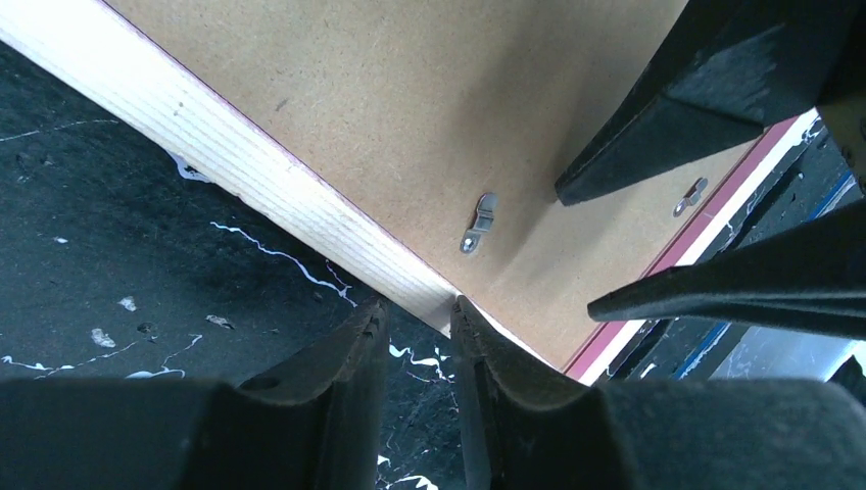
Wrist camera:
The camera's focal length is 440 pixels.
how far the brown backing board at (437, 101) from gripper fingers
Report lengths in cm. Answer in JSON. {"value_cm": 6}
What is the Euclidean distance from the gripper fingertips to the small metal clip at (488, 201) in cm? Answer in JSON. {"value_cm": 4}
